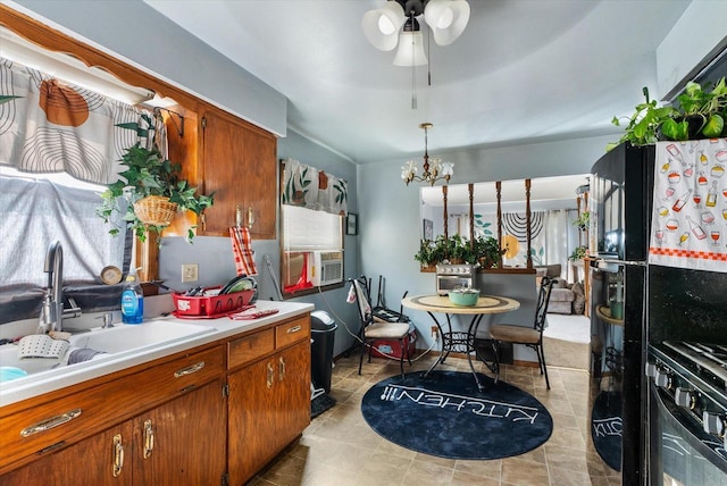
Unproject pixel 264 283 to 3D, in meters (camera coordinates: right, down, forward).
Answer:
(-0.84, 0.34, 2.88)

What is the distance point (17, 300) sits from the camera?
4.62 feet

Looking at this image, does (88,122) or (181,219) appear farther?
(181,219)

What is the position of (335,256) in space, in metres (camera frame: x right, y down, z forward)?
(-0.33, 0.15, 3.97)

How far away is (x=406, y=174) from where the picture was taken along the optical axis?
3273 mm

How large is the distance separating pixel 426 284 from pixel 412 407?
1.71 meters

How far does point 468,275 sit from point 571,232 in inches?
229

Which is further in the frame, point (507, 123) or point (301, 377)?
point (507, 123)

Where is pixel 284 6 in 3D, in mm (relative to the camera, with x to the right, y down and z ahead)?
(-368, -1105, 1584)

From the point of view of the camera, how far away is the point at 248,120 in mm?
2246

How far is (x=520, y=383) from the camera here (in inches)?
128

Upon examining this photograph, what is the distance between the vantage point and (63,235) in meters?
1.60

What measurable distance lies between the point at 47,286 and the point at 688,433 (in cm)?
243

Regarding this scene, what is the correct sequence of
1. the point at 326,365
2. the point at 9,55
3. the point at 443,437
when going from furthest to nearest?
the point at 326,365 > the point at 443,437 > the point at 9,55

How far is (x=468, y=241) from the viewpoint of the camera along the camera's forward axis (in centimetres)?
396

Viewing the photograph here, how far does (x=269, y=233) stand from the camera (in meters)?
2.48

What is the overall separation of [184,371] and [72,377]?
43cm

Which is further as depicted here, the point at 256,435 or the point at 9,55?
the point at 256,435

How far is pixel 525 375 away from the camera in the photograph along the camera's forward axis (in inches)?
136

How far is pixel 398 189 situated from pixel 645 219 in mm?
3155

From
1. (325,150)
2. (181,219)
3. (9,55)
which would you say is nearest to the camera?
(9,55)

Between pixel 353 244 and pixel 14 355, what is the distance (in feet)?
11.3

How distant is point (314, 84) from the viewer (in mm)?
2377
